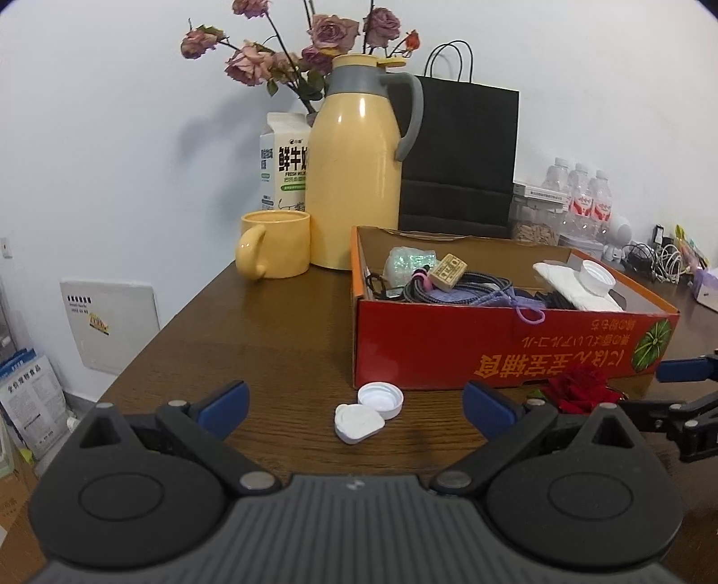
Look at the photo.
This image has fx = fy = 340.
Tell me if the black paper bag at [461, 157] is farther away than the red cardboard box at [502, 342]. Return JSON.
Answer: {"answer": true}
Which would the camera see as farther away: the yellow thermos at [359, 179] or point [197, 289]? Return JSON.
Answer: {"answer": "point [197, 289]"}
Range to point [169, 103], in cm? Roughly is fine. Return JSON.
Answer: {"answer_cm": 60}
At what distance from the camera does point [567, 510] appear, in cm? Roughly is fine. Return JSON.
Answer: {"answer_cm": 4}
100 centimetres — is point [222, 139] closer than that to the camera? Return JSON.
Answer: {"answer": true}
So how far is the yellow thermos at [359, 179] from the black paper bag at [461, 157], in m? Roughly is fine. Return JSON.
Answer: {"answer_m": 0.24}
